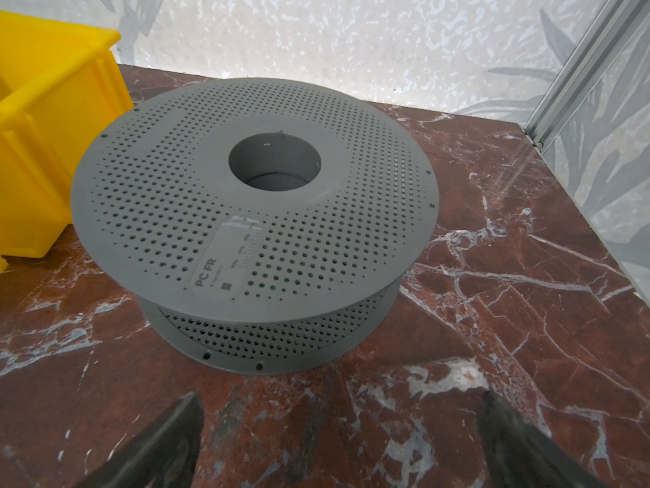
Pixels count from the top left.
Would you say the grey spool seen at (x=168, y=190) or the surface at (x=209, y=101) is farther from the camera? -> the surface at (x=209, y=101)
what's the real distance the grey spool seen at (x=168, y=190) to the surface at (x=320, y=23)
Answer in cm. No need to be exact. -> 32 cm
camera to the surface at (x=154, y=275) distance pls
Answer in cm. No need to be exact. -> 11 cm
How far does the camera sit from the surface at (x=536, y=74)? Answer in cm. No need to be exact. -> 37 cm
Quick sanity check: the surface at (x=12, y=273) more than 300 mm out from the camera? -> no
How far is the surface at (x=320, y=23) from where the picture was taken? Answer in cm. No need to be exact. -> 35 cm
